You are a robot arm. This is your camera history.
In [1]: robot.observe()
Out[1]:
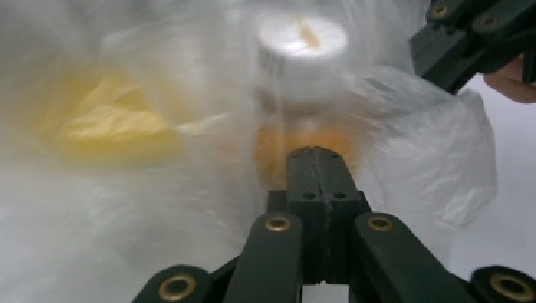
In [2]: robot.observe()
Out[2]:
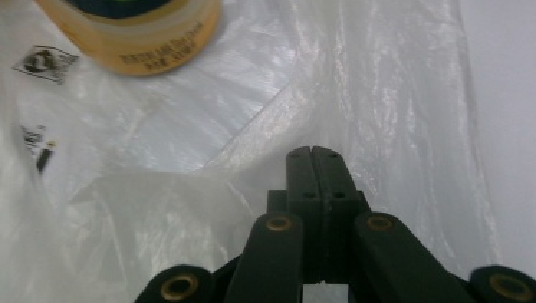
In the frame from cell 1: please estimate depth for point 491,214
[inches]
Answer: 9.6 in
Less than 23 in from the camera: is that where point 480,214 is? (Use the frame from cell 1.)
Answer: yes
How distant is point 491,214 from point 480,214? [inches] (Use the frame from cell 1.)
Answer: 0.4 in
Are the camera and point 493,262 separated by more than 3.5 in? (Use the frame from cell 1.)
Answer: yes
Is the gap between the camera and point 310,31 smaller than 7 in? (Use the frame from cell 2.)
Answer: yes
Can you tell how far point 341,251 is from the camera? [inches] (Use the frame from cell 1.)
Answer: 3.0 in
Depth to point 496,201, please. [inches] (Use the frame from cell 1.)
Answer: 10.0 in
